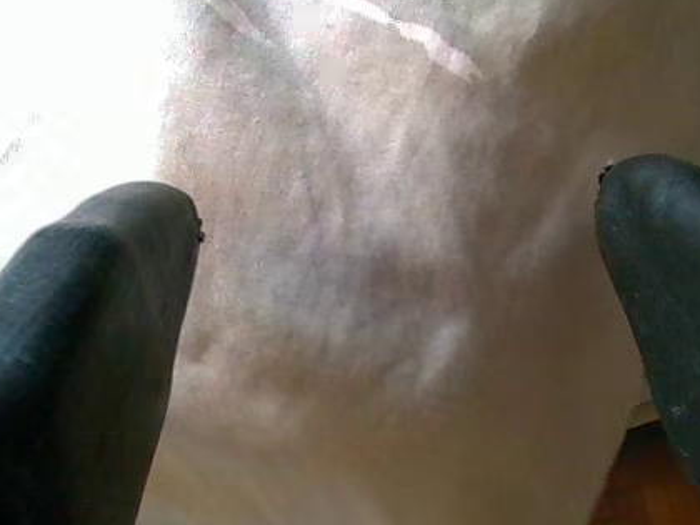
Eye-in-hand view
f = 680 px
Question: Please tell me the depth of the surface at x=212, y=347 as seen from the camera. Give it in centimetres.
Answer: Estimated at 13.9 cm.

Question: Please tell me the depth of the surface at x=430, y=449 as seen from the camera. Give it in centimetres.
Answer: Estimated at 14.6 cm.

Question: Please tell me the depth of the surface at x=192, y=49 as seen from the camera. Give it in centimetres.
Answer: Estimated at 14.0 cm.

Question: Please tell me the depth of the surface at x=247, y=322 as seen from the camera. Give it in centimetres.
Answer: Estimated at 13.7 cm.

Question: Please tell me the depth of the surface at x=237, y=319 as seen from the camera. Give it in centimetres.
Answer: Estimated at 13.7 cm.

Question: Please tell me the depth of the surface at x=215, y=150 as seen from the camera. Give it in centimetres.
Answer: Estimated at 13.5 cm.

